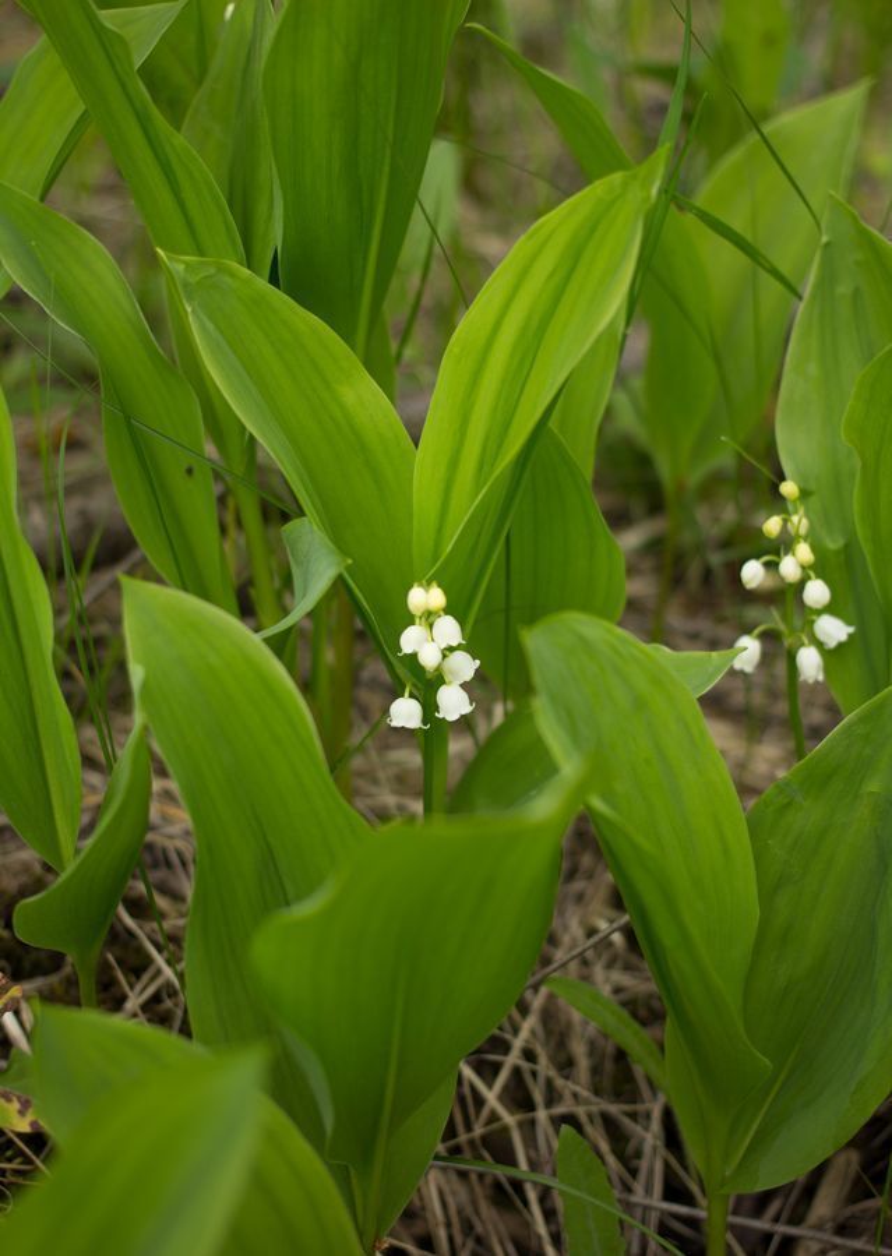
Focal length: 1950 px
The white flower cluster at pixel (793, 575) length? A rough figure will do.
61 mm
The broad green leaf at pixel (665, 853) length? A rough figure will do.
146 mm
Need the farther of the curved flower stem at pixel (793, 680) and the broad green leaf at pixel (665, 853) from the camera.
the curved flower stem
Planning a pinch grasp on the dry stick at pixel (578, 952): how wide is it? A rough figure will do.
3 mm
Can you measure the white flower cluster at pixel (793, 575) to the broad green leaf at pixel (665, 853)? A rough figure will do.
126 mm
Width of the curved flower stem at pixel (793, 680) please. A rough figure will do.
3 mm
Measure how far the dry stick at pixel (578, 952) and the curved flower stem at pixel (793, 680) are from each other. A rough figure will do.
109 mm
